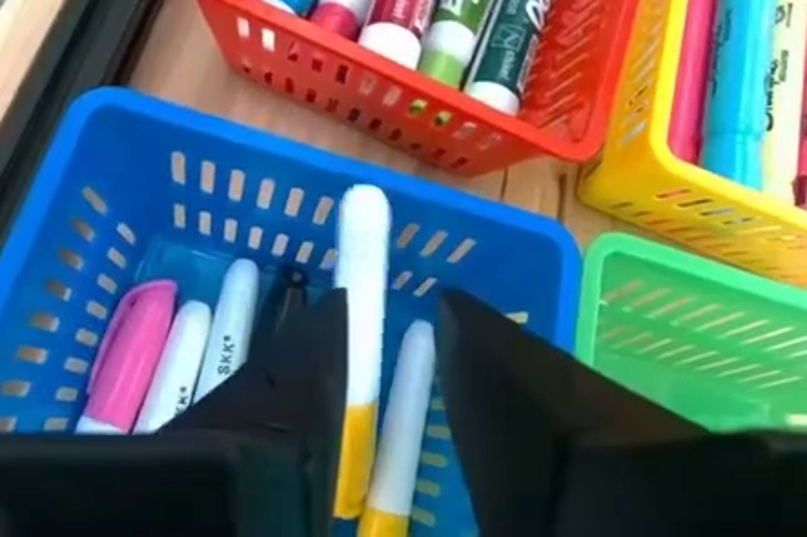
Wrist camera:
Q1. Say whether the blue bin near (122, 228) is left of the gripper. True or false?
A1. true

